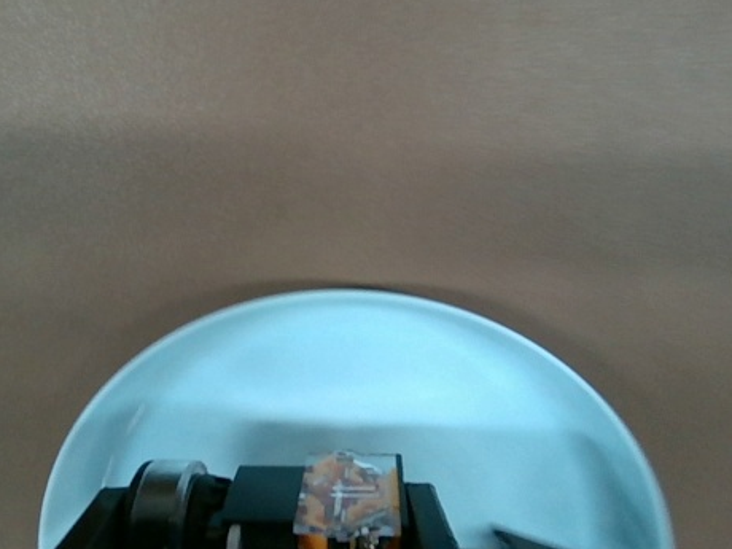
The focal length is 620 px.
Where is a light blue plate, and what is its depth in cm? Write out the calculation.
Position in the image: (279, 377)
Edges: (86, 410), (647, 464)
Size in the image = sqrt((647 - 86)**2 + (464 - 410)**2) = 564 px
Physical size ~ 15.3 cm
Depth = focal length * physical size / size in the image = 620 * 15.3 / 564 = 16.8 cm
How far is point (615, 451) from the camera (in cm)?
17.1
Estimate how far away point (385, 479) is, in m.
0.15
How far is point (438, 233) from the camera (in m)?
0.17
